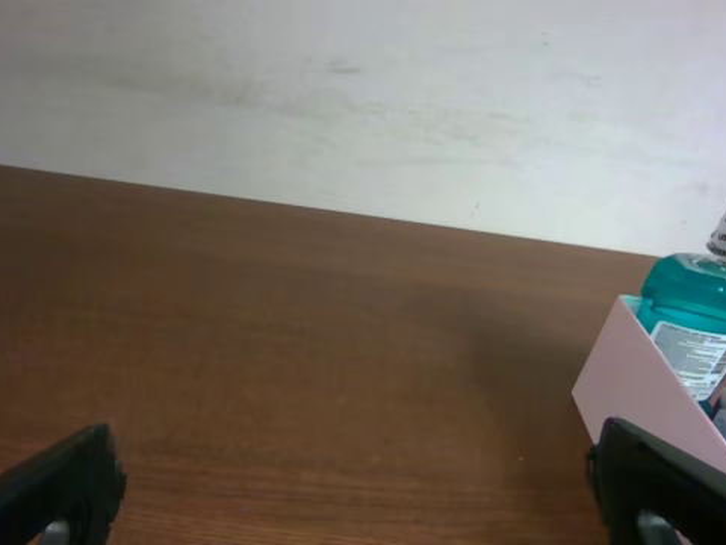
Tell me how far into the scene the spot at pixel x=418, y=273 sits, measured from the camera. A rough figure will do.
52 cm

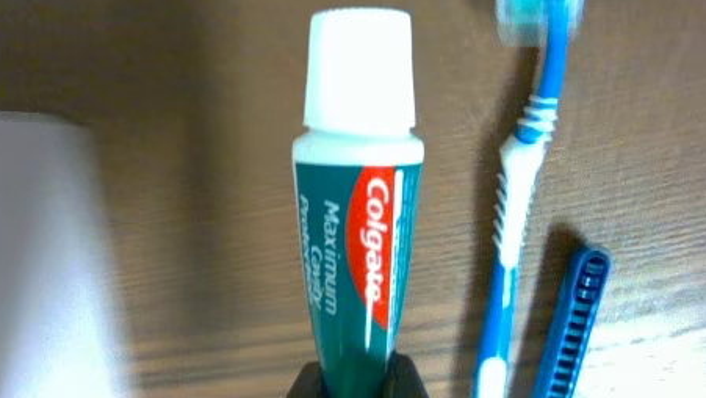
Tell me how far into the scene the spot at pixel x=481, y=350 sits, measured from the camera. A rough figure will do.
17 cm

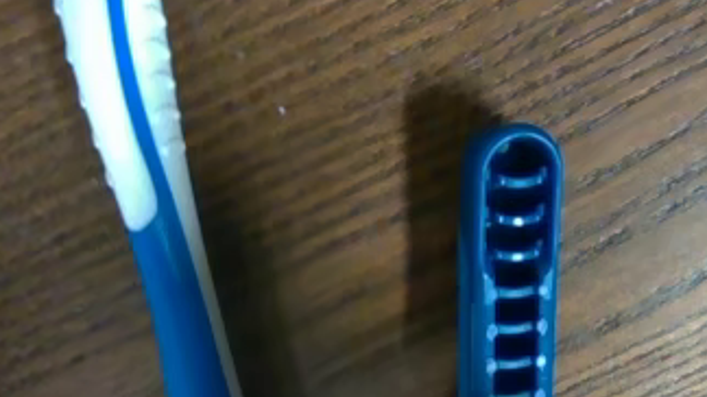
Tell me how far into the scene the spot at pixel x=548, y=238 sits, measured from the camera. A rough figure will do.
8 cm

